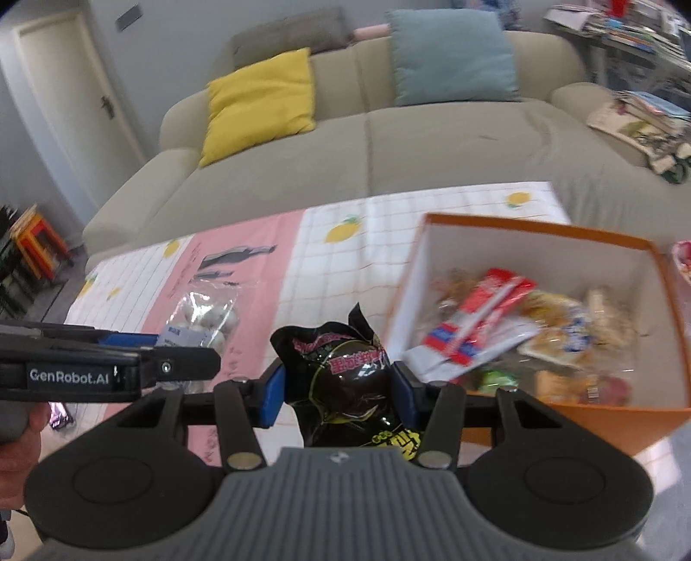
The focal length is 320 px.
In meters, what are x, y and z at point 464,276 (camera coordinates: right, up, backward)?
(0.149, 0.018, -0.376)

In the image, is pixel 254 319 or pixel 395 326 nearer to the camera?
pixel 395 326

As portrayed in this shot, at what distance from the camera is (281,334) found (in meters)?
0.13

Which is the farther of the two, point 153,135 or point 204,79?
point 153,135

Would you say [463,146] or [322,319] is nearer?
[322,319]

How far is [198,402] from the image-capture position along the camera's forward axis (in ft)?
0.27

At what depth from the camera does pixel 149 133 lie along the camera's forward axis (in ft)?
4.62

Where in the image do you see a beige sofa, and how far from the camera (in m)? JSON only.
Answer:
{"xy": [389, 143], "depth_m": 0.784}

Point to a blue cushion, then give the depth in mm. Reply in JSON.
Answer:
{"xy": [449, 56], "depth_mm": 834}

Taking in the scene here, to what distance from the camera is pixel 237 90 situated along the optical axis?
0.99 m

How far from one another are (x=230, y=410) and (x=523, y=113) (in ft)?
3.38

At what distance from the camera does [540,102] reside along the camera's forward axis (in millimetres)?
832

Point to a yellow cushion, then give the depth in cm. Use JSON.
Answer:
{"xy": [259, 104], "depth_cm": 96.6}

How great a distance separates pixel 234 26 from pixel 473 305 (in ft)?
4.99

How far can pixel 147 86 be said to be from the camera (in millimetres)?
1210

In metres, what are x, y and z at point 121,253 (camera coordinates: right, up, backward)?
(-0.663, 0.116, -0.809)

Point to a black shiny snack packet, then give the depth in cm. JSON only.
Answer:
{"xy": [341, 376], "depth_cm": 12.3}

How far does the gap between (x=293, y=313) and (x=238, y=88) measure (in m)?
1.00

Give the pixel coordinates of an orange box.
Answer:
[665,298]

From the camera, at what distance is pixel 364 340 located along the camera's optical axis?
0.446 ft

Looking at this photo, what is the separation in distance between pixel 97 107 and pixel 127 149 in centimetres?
57.0

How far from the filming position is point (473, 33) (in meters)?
0.78
